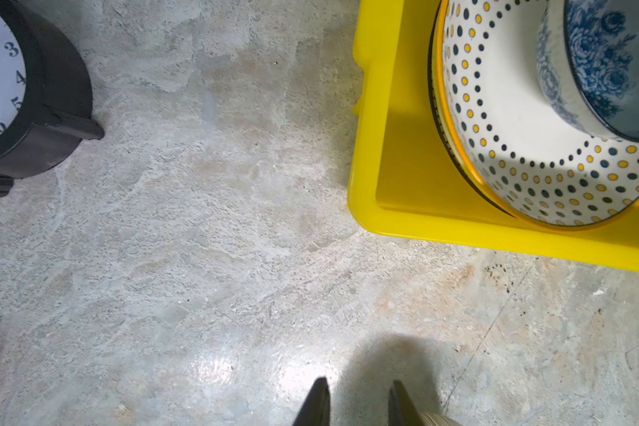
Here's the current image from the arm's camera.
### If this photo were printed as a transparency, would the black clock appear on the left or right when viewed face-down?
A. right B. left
A.

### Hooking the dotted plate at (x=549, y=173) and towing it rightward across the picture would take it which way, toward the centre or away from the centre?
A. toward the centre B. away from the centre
B.

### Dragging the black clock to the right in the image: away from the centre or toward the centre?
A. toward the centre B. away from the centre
A.

